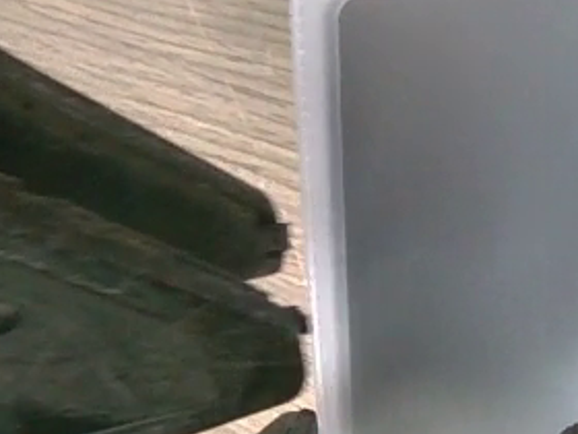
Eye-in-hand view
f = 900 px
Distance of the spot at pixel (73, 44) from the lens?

roughly 26.2cm

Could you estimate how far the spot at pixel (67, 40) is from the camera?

roughly 26.4cm

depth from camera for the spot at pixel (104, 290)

roughly 10.1cm

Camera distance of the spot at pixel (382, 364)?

roughly 14.5cm

